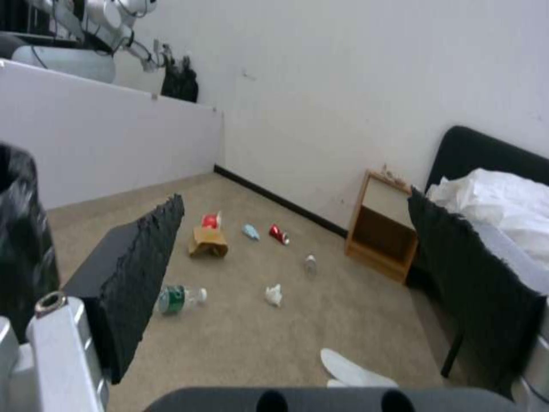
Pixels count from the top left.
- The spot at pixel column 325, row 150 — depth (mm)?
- About 2133 mm from the camera.
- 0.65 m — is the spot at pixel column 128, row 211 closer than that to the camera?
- no
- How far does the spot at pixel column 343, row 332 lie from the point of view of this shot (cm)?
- It's roughly 113.4 cm from the lens.
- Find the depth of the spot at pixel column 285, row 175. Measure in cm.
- I'd estimate 222.8 cm.
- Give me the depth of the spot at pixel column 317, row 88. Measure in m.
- Roughly 2.096 m.
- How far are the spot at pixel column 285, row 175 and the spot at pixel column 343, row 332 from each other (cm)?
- Looks like 125.2 cm.
